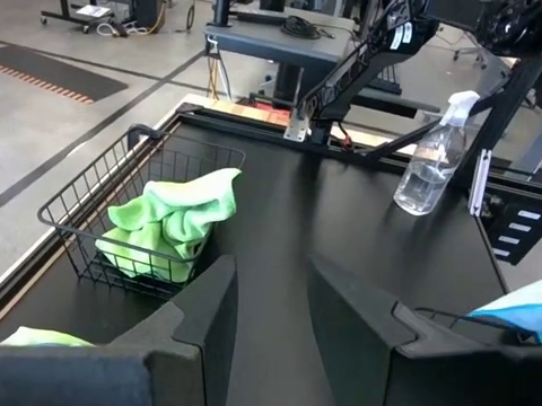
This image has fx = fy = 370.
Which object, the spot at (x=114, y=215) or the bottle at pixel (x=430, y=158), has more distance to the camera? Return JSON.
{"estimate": "bottle at pixel (x=430, y=158)"}

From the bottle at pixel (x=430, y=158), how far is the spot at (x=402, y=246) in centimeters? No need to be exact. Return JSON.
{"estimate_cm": 18}

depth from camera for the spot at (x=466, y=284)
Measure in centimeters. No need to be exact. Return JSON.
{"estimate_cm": 66}

